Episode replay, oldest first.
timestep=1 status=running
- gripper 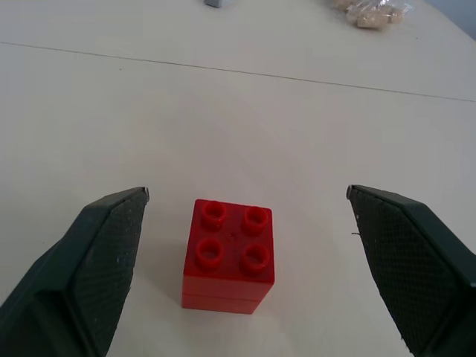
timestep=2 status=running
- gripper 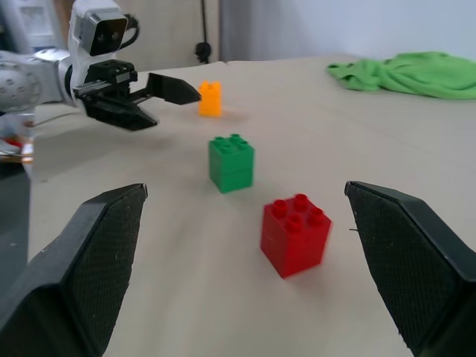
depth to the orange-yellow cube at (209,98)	0.418 m
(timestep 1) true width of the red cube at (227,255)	0.032 m
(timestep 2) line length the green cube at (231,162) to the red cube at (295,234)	0.107 m
